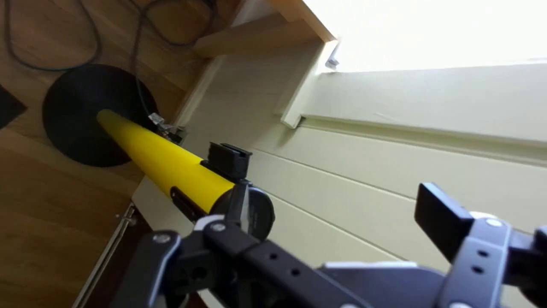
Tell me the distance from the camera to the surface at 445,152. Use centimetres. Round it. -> 43
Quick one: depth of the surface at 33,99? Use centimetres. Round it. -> 90
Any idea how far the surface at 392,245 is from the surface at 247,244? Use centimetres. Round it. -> 38
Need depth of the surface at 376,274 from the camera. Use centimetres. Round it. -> 9
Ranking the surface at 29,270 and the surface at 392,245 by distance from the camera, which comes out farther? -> surface at 29,270
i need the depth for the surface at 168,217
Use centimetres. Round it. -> 87
